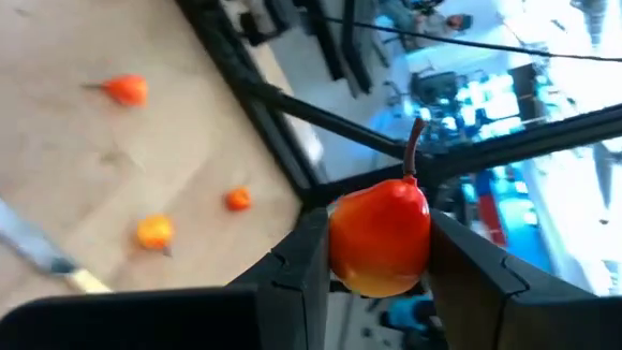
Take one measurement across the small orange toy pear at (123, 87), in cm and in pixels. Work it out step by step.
True size ≈ 2.8 cm
Opposite edges: (123, 75), (123, 104)
Size in pixels = 104 - 75 = 29 px
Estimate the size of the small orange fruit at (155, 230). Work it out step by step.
True size ≈ 3.2 cm
Opposite edges: (155, 215), (155, 249)
Size in pixels = 249 - 215 = 34 px
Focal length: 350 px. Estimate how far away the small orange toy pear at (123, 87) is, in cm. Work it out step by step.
Depth = focal length × true size / size in pixels = 350 × 2.8 / 29 = 33.8 cm
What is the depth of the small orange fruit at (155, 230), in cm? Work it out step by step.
Depth = focal length × true size / size in pixels = 350 × 3.2 / 34 = 32.9 cm
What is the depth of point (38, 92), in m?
0.265
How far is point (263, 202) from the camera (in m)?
0.491
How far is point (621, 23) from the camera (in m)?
3.143
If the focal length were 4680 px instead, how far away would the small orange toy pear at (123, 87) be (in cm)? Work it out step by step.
Depth = focal length × true size / size in pixels = 4680 × 2.8 / 29 = 451.9 cm
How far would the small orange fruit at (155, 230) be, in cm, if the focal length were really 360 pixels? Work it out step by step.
Depth = focal length × true size / size in pixels = 360 × 3.2 / 34 = 33.9 cm
